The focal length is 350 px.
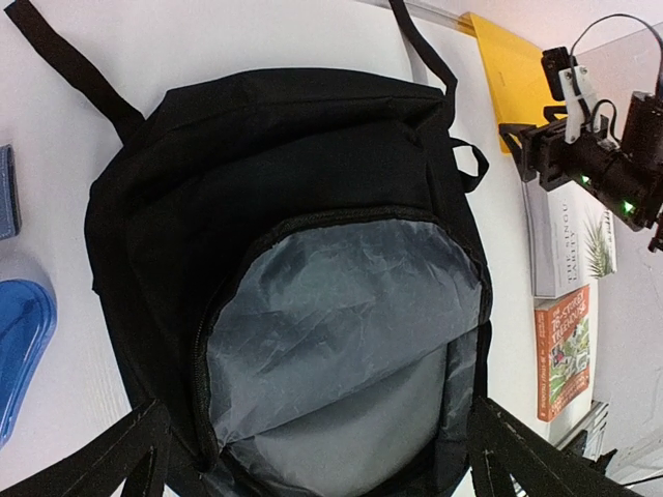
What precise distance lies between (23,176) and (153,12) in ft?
0.615

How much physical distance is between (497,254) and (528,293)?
3.74 inches

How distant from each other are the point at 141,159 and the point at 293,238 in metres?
0.106

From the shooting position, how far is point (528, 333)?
0.437 metres

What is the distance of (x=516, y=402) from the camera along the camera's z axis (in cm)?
42.4

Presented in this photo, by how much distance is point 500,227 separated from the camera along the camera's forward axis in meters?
0.416

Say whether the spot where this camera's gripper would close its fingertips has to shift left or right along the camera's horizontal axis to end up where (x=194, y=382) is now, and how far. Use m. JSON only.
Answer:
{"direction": "left", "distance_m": 0.079}

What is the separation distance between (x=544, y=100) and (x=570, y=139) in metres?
0.289

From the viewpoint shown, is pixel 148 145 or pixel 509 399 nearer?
pixel 148 145

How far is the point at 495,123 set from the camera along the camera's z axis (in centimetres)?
42.9

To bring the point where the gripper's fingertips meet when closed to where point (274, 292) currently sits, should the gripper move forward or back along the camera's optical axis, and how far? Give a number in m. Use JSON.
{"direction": "forward", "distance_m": 0.124}

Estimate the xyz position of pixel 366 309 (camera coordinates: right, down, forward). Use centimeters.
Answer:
(3.1, 4.7, 24.4)

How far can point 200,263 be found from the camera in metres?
0.214

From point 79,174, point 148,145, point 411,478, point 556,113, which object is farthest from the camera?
point 556,113

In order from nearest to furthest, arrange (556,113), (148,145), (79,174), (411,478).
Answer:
(148,145)
(79,174)
(411,478)
(556,113)

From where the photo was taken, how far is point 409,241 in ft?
0.867

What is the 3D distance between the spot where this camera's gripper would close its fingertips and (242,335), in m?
0.125

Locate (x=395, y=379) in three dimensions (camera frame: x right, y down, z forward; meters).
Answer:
(0.065, 0.124, 0.298)

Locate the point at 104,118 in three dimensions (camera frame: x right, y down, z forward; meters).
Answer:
(-0.179, -0.101, 0.239)

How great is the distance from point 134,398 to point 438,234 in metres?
0.258

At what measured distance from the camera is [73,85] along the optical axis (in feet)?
0.733

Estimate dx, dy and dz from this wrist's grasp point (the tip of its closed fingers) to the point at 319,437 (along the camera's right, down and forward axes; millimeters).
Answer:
(-3, 109, 166)

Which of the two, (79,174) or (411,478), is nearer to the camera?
(79,174)

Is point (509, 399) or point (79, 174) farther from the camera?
point (509, 399)

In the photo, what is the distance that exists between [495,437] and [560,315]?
0.478m

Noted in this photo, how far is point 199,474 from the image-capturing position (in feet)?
0.646

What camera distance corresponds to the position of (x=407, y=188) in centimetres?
26.7
